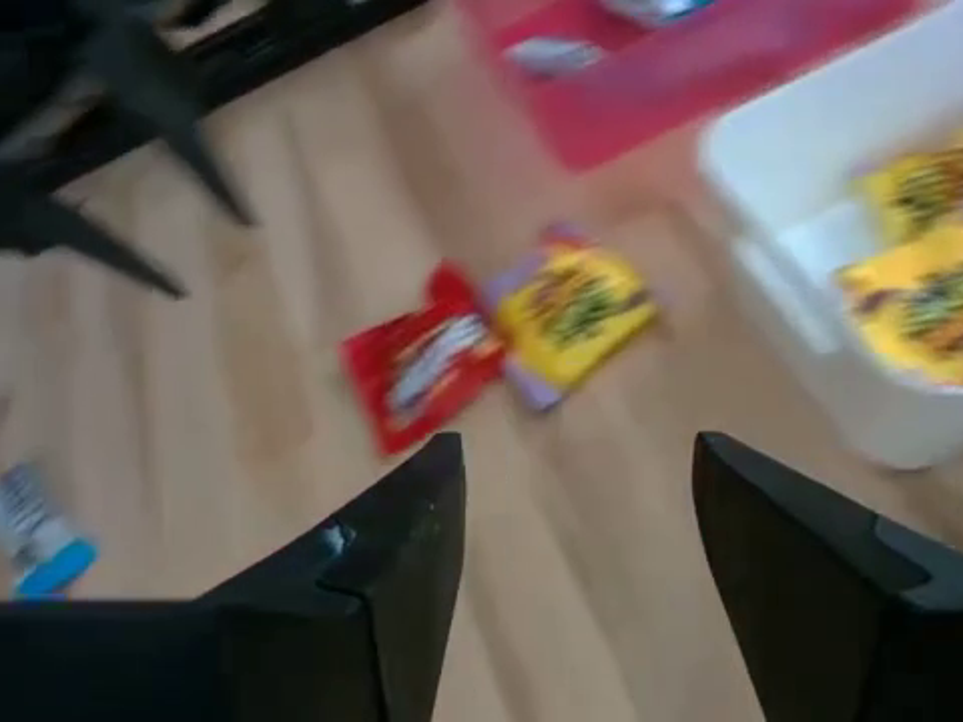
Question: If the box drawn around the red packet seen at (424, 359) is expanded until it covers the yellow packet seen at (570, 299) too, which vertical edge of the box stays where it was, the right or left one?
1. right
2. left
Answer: 2. left

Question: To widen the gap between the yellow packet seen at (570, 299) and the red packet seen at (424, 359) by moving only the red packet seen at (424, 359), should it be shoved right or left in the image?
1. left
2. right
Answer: 1. left

